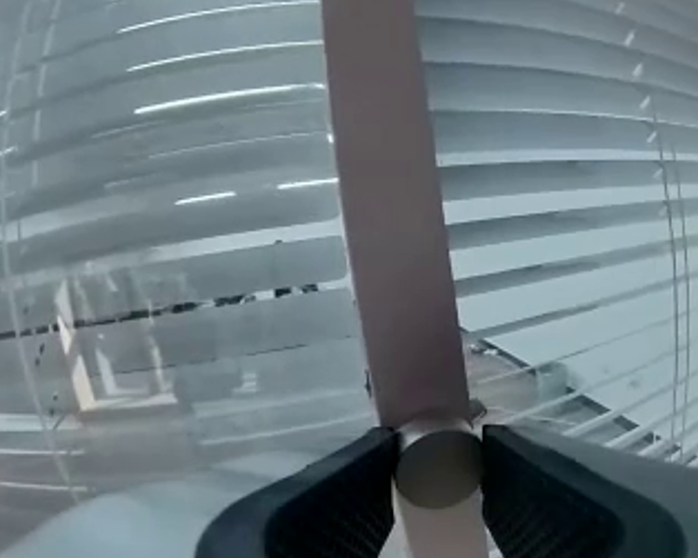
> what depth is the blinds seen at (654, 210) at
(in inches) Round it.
6 inches.
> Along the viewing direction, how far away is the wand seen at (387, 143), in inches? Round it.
4 inches.
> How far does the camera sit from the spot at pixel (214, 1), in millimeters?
111 millimeters.
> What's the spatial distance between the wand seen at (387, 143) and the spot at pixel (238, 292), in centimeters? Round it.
7 centimeters.
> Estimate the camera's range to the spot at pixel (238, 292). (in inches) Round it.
5 inches.
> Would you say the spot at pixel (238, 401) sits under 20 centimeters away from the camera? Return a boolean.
True
